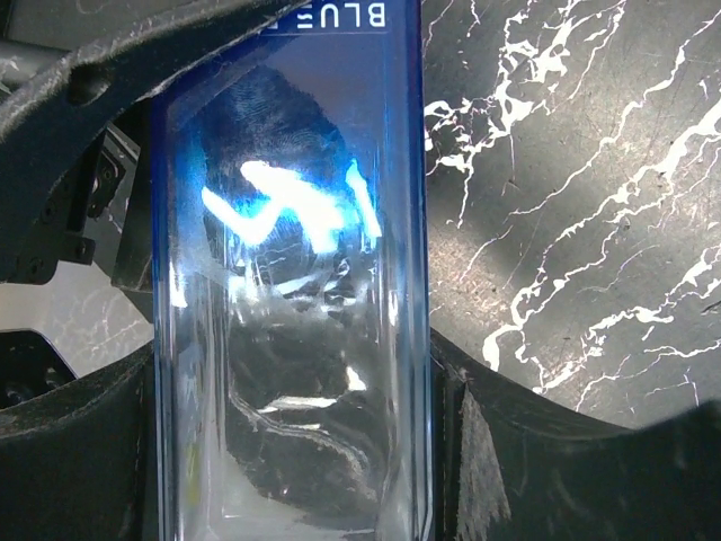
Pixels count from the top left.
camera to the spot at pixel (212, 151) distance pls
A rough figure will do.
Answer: The camera is 4 inches from the spot at pixel (212, 151).
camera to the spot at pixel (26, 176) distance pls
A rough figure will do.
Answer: The camera is 3 inches from the spot at pixel (26, 176).
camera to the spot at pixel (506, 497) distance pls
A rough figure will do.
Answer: The camera is 3 inches from the spot at pixel (506, 497).
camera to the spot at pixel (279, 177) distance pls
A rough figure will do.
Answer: The camera is 4 inches from the spot at pixel (279, 177).
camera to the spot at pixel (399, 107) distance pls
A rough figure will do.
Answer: The camera is 4 inches from the spot at pixel (399, 107).
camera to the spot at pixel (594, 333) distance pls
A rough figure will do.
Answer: The camera is 14 inches from the spot at pixel (594, 333).
